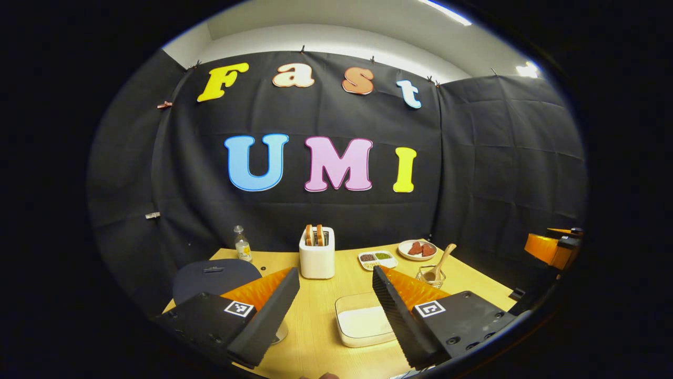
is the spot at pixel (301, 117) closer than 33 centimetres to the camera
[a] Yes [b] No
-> b
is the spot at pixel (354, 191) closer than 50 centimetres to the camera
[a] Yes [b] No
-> b
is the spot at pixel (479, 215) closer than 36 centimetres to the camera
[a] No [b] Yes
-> a
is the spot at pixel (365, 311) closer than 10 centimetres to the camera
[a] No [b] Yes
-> a
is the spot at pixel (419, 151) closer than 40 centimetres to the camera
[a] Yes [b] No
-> b
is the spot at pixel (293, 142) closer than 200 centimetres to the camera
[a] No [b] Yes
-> b
